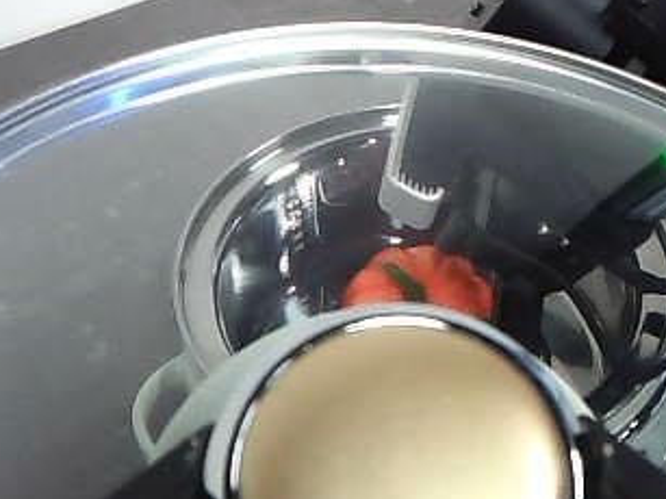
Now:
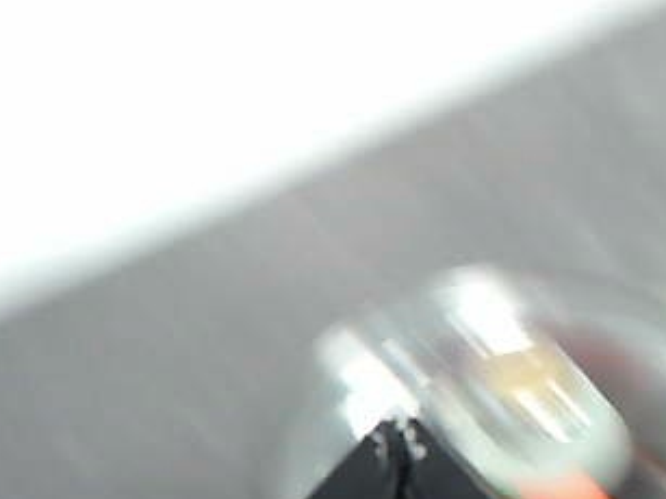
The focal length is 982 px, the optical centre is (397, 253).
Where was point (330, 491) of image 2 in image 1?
on the gripper
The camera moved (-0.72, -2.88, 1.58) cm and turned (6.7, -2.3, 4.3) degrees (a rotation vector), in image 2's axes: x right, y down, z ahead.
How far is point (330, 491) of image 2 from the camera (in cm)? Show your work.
Match in image 1: it moves with the camera, so can't triangulate
Estimated depth ≈ 10.6 cm
